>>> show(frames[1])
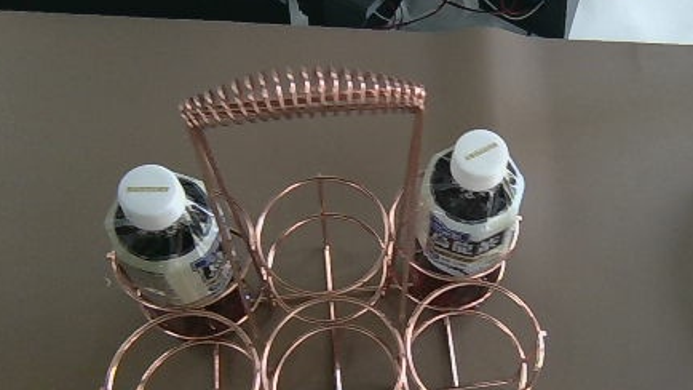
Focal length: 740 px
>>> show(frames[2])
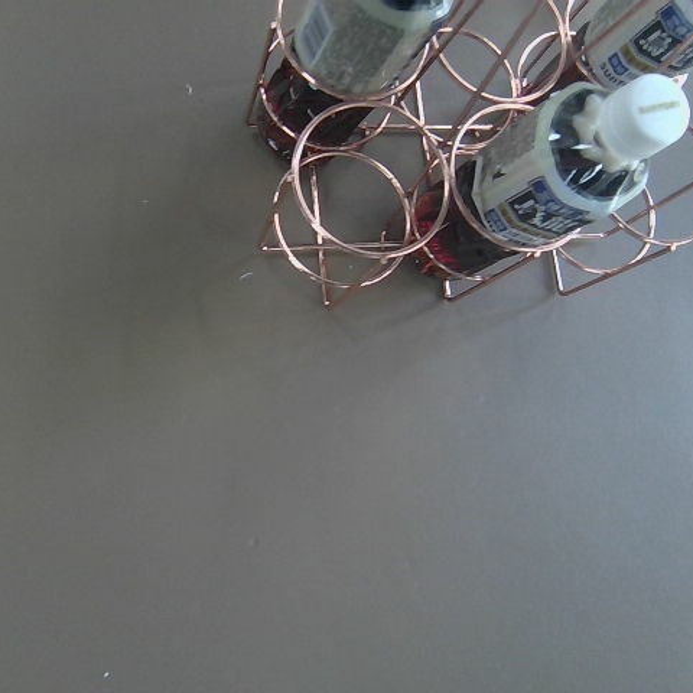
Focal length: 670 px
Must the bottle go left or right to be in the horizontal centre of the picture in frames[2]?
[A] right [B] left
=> [B]
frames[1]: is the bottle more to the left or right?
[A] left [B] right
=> [A]
